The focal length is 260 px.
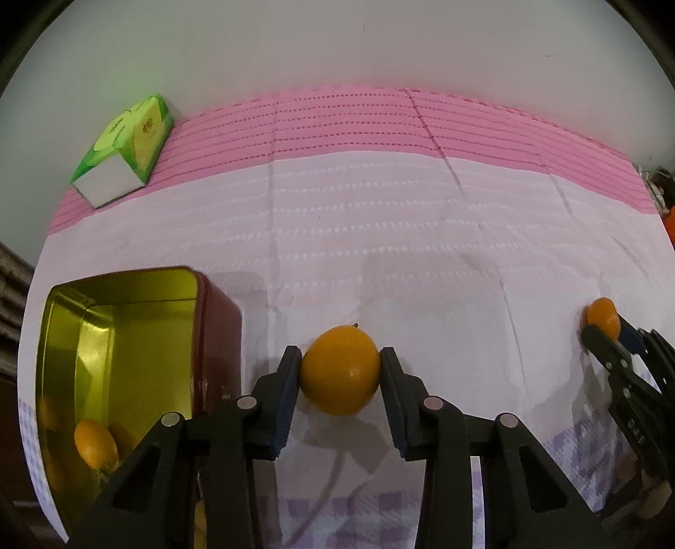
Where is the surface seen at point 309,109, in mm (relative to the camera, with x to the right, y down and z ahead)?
(-32, -195, 239)

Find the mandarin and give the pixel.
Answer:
(603,318)

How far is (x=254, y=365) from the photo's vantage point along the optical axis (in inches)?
5.43

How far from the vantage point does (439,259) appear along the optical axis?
0.163m

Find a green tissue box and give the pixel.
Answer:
(127,148)

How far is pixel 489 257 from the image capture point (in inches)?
6.44

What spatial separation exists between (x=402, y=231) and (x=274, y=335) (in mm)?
108

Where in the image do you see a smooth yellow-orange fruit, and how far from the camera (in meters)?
[340, 370], 0.099 meters

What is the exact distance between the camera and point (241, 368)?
0.450ft

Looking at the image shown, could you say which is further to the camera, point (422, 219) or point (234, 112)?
point (234, 112)

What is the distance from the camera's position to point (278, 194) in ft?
0.616

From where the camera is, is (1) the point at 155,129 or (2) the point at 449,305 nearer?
(2) the point at 449,305

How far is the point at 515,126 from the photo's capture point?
0.243 metres

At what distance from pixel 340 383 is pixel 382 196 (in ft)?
0.460

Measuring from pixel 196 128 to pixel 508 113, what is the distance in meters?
0.429

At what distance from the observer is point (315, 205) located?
18.2 cm

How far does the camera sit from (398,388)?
3.32 inches

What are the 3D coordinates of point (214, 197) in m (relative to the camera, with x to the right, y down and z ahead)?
(-0.104, -0.074, 0.191)

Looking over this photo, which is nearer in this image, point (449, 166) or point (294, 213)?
point (294, 213)

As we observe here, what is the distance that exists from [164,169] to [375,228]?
238 mm
